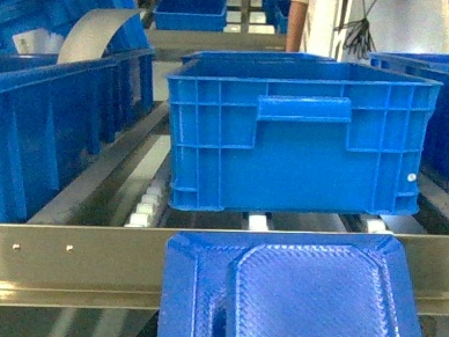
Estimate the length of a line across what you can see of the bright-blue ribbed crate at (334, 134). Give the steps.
Actual span ≈ 29.8 cm
Edges: (171, 131), (423, 136)
Span in the image = sqrt((423 - 171)^2 + (136 - 131)^2) = 252 px
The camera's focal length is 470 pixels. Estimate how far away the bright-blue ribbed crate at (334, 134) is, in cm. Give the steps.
Distance = focal length * actual span / span in the image = 470 * 29.8 / 252 = 55.6 cm
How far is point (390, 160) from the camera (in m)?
0.57
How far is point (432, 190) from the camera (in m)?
0.64
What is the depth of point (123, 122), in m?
1.06
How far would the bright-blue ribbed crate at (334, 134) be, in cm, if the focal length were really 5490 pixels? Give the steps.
Distance = focal length * actual span / span in the image = 5490 * 29.8 / 252 = 649.2 cm
